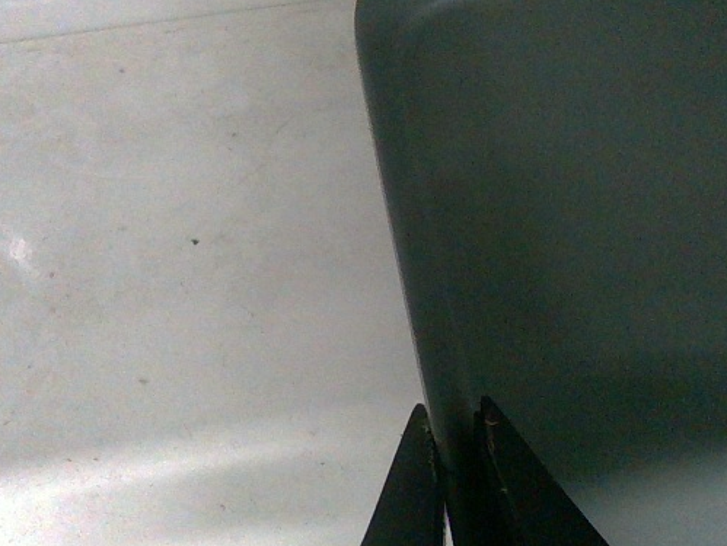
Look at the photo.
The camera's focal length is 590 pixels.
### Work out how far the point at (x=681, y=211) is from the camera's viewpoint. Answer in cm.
approx. 12.0 centimetres

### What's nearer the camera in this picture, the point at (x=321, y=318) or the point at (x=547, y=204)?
the point at (x=547, y=204)

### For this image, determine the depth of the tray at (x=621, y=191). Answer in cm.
approx. 12.2 centimetres

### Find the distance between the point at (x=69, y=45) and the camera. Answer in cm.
approx. 29.3 centimetres

